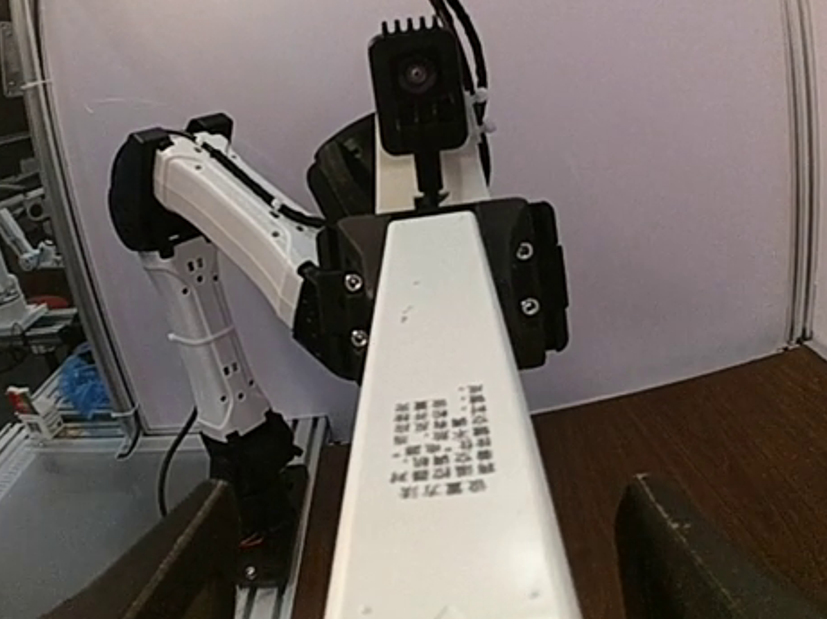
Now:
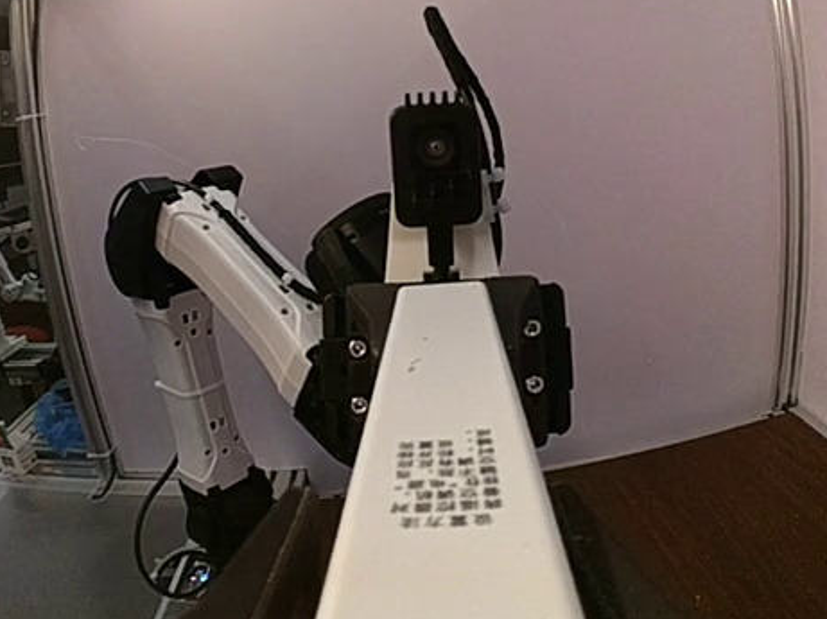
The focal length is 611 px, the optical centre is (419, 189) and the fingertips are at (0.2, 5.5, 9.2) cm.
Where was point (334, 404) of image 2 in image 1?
[335, 337]
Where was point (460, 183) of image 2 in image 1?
[443, 109]
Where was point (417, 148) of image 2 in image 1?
[397, 76]
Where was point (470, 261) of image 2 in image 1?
[459, 184]
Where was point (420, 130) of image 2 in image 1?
[400, 58]
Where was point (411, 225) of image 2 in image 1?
[397, 153]
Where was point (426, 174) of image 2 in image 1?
[408, 102]
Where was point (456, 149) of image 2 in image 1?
[438, 74]
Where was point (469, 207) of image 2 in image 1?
[454, 132]
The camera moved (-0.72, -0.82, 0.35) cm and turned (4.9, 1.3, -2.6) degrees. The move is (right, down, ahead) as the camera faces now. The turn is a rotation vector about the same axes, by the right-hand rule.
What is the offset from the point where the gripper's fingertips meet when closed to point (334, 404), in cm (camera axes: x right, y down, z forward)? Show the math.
Match in image 1: (335, 337)
Lens distortion: too large to triangulate
Estimated depth ~ 23.3 cm
Right of the camera ~ -3.4 cm
Down from the camera ~ 8.6 cm
From the fingertips = (right, down, depth) - fingertips = (-3.4, 8.6, 23.3) - (0.2, 5.5, 9.2) = (-3.6, 3.1, 14.1) cm
Is that point where the fingertips would close? no
